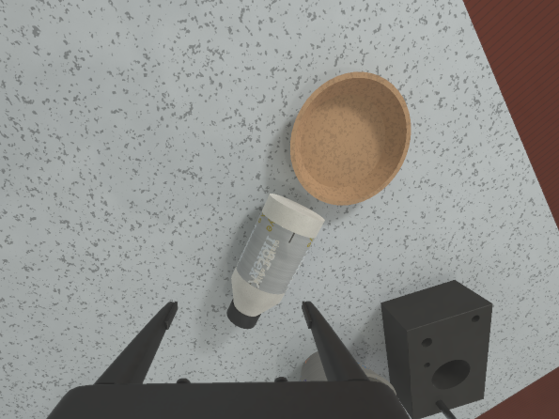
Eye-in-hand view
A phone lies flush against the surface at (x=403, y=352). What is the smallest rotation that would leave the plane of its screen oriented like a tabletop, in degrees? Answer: 89 degrees
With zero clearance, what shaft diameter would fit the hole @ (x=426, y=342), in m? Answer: 0.012 m
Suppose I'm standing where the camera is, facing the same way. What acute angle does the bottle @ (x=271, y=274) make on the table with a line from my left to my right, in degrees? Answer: 64 degrees
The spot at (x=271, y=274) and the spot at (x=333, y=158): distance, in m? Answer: 0.113 m
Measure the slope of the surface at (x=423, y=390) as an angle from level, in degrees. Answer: 0 degrees
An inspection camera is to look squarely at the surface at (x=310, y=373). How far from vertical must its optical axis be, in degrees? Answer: 65 degrees
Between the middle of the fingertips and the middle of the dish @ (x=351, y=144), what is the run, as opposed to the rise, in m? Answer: 0.131 m
